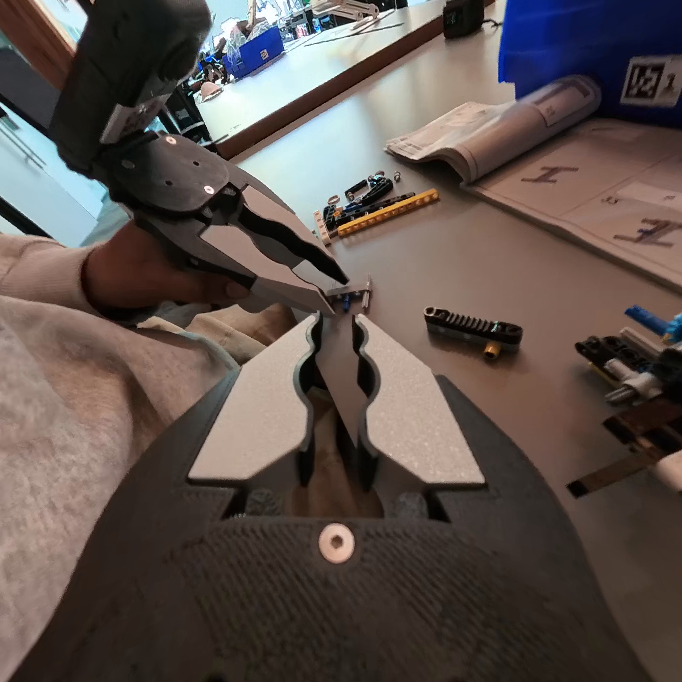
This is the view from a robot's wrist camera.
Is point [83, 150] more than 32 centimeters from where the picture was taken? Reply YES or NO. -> NO.
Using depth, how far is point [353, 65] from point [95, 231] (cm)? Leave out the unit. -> 486
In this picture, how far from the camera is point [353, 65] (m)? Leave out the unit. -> 0.68
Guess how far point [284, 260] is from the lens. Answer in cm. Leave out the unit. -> 24
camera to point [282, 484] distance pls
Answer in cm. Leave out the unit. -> 7
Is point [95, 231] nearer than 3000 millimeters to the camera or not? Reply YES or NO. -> NO.
